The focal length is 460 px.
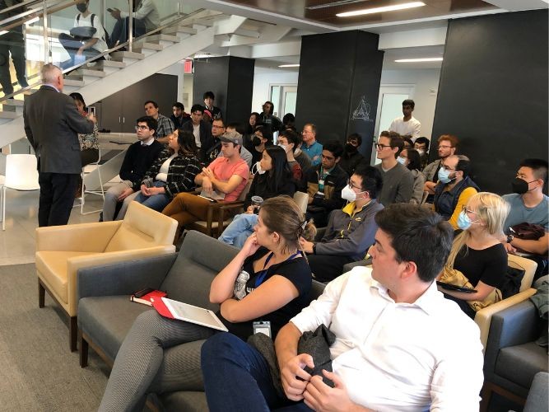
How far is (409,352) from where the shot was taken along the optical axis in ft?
4.94

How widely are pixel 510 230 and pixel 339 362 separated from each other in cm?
246

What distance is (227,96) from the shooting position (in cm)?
1102

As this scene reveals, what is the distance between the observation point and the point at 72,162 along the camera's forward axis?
4.46 m

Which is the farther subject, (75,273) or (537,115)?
(537,115)

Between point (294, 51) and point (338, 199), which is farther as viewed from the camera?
point (294, 51)

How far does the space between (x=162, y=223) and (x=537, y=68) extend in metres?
4.34

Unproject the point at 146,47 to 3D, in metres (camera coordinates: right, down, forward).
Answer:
(-2.04, -2.54, 7.33)

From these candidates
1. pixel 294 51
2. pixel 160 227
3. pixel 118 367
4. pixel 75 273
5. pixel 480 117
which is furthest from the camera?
pixel 294 51

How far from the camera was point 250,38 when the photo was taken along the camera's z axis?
29.5ft

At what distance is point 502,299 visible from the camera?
2.71 meters

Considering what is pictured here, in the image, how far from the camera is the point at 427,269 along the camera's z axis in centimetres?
155

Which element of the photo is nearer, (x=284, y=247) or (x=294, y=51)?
(x=284, y=247)

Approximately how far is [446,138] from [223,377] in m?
4.52

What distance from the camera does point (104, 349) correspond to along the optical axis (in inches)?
94.0

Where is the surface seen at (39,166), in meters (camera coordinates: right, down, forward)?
(-2.29, -0.38, 4.47)

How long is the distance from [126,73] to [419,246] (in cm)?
660

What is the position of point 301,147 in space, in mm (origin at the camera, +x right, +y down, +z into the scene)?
(393, -841, 6633)

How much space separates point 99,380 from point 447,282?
80.3 inches

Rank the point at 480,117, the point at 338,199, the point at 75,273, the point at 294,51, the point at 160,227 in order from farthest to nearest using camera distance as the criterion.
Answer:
the point at 294,51 > the point at 480,117 > the point at 338,199 > the point at 160,227 > the point at 75,273

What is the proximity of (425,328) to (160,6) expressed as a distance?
7.49 m

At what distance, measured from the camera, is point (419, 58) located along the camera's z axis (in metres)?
8.84

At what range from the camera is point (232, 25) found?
7.77 m
